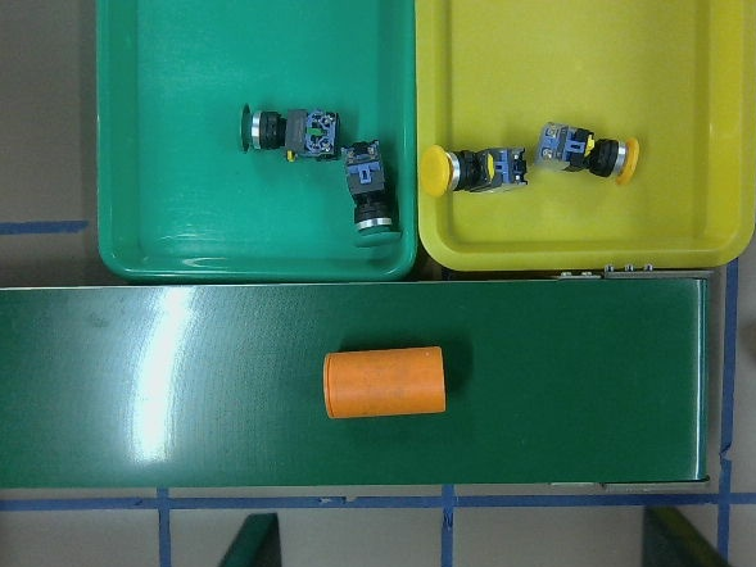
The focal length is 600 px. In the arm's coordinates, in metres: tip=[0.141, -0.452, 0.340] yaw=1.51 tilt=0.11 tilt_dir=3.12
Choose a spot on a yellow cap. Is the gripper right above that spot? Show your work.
Yellow cap: pixel (434, 166)
Going straight down, the gripper lands at: (434, 392)
Gap right in the image: about 0.004 m
Gap up in the image: about 0.161 m
Image right, in the arm's axes = (cos(yaw), sin(yaw)) = (cos(1.51), sin(1.51)) = (0.061, 0.998)
Image up, in the arm's axes = (-sin(yaw), cos(yaw)) = (-0.998, 0.061)
Move = gap right * image right + gap up * image up = 0.004 * (0.061, 0.998) + 0.161 * (-0.998, 0.061) = (-0.160, 0.014) m
Target = tip + move = (0.141, -0.452) + (-0.160, 0.014) = (-0.019, -0.438) m
Distance to move = sqrt((-0.160)^2 + 0.014^2) = 0.161 m
Lined up (within 0.02 m)? 0.161 >= 0.02, so no
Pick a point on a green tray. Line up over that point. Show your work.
Green tray: pixel (195, 208)
Going straight down, the gripper lands at: (434, 392)
Gap right in the image: about -0.192 m
Gap up in the image: about 0.144 m
Image right, in the arm's axes = (cos(yaw), sin(yaw)) = (cos(1.51), sin(1.51)) = (0.061, 0.998)
Image up, in the arm's axes = (-sin(yaw), cos(yaw)) = (-0.998, 0.061)
Move = gap right * image right + gap up * image up = -0.192 * (0.061, 0.998) + 0.144 * (-0.998, 0.061) = (-0.155, -0.183) m
Target = tip + move = (0.141, -0.452) + (-0.155, -0.183) = (-0.014, -0.635) m
Distance to move = sqrt((-0.155)^2 + (-0.183)^2) = 0.240 m
Lined up before moving (within 0.02 m)? 0.240 >= 0.02, so no
